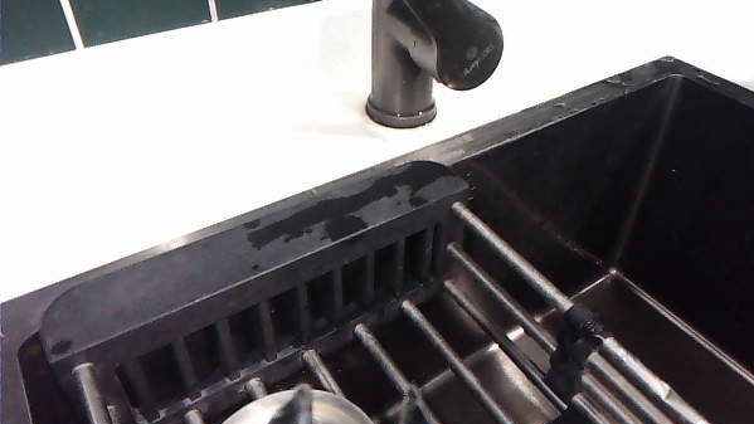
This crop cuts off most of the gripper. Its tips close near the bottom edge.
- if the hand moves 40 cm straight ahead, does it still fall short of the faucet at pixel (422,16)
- no
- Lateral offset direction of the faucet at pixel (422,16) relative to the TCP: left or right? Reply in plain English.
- It's right for the faucet at pixel (422,16).
